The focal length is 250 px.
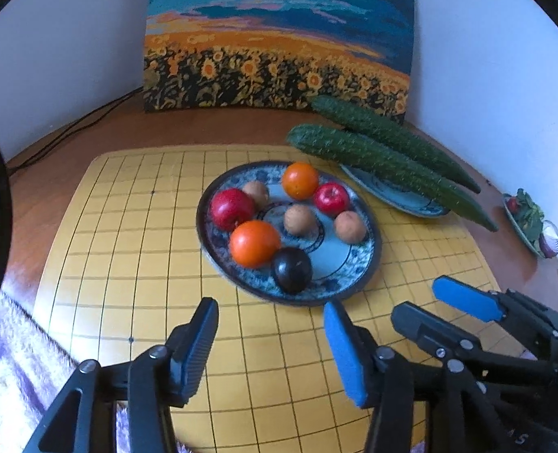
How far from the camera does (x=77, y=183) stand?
0.667 ft

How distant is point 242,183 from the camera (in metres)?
0.221

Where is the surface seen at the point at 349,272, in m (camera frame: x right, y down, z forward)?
(0.053, 0.034, 0.178)

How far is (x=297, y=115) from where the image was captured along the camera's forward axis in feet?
1.229

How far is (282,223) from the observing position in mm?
203

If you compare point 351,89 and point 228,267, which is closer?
point 228,267

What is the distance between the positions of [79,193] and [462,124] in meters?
0.682

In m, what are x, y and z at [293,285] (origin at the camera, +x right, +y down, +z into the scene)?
(0.008, 0.035, 0.145)

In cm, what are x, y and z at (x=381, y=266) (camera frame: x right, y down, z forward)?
(8.7, 3.3, 19.7)

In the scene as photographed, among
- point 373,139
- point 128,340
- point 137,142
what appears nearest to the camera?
point 128,340

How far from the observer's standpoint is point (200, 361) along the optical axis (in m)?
0.081

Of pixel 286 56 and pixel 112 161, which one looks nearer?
pixel 112 161

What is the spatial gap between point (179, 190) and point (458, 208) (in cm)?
29.3

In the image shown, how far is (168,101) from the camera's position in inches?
12.71

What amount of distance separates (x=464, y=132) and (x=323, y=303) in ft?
1.794

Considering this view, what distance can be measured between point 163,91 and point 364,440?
459 millimetres

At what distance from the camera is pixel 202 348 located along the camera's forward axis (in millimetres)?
88

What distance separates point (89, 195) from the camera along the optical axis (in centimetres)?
19.1

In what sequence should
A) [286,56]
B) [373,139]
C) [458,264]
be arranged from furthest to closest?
1. [286,56]
2. [373,139]
3. [458,264]

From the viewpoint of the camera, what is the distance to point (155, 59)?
280mm

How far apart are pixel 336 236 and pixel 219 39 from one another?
0.336 m

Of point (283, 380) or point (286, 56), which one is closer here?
point (283, 380)

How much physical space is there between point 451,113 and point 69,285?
2.249 feet
